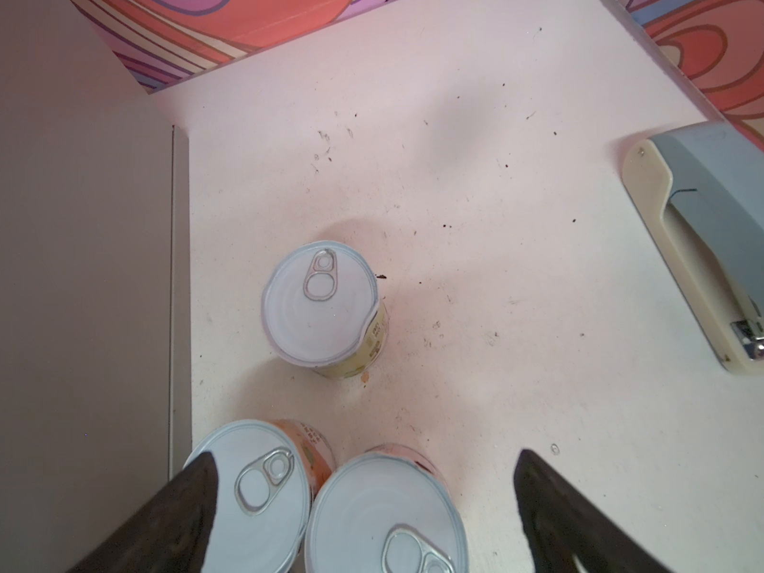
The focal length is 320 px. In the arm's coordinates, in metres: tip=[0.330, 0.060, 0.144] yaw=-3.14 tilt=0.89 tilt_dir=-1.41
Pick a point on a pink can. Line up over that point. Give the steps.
Pink can: at (387, 515)
Spot straight below the gripper: (385, 454)
Offset right in the image ≈ -0.001 m
Offset up in the image ≈ -0.025 m
Image right, in the arm's axes = (cos(yaw), sin(yaw)) = (cos(-3.14), sin(-3.14)) = (-1.000, -0.002)
Image up, in the arm's axes = (-sin(yaw), cos(yaw)) = (0.002, -1.000)
Move = offset right * image right + offset up * image up = -0.001 * (-1.000, -0.002) + (-0.025) * (0.002, -1.000) = (0.001, 0.025) m
Goal = tip + move = (0.330, 0.060) + (0.001, 0.025) = (0.331, 0.085) m
Distance to move = sqrt(0.001^2 + 0.025^2) = 0.025 m
Already lined up (within 0.02 m)? 0.025 >= 0.02, so no
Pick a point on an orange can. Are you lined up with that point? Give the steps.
Orange can: at (258, 485)
Spot straight below the gripper: (385, 454)
Offset right in the image ≈ -0.067 m
Offset up in the image ≈ -0.014 m
Image right, in the arm's axes = (cos(yaw), sin(yaw)) = (cos(-3.14), sin(-3.14)) = (-1.000, -0.002)
Image up, in the arm's axes = (-sin(yaw), cos(yaw)) = (0.002, -1.000)
Move = offset right * image right + offset up * image up = -0.067 * (-1.000, -0.002) + (-0.014) * (0.002, -1.000) = (0.067, 0.014) m
Goal = tip + move = (0.330, 0.060) + (0.067, 0.014) = (0.397, 0.074) m
Distance to move = sqrt(0.067^2 + 0.014^2) = 0.068 m
Lined up (within 0.02 m)? 0.068 >= 0.02, so no
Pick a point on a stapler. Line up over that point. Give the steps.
Stapler: at (735, 238)
Spot straight below the gripper: (385, 454)
Offset right in the image ≈ 0.199 m
Offset up in the image ≈ 0.103 m
Image right, in the arm's axes = (cos(yaw), sin(yaw)) = (cos(-3.14), sin(-3.14)) = (-1.000, -0.002)
Image up, in the arm's axes = (-sin(yaw), cos(yaw)) = (0.002, -1.000)
Move = offset right * image right + offset up * image up = 0.199 * (-1.000, -0.002) + 0.103 * (0.002, -1.000) = (-0.199, -0.103) m
Goal = tip + move = (0.330, 0.060) + (-0.199, -0.103) = (0.131, -0.043) m
Distance to move = sqrt((-0.199)^2 + (-0.103)^2) = 0.224 m
Already lined up (within 0.02 m)? 0.224 >= 0.02, so no
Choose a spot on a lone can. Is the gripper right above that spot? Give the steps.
Lone can: at (322, 308)
Spot straight below the gripper: (385, 454)
Offset right in the image ≈ -0.036 m
Offset up in the image ≈ 0.074 m
Image right, in the arm's axes = (cos(yaw), sin(yaw)) = (cos(-3.14), sin(-3.14)) = (-1.000, -0.002)
Image up, in the arm's axes = (-sin(yaw), cos(yaw)) = (0.002, -1.000)
Move = offset right * image right + offset up * image up = -0.036 * (-1.000, -0.002) + 0.074 * (0.002, -1.000) = (0.036, -0.074) m
Goal = tip + move = (0.330, 0.060) + (0.036, -0.074) = (0.366, -0.014) m
Distance to move = sqrt(0.036^2 + (-0.074)^2) = 0.082 m
Lined up (within 0.02 m)? 0.082 >= 0.02, so no
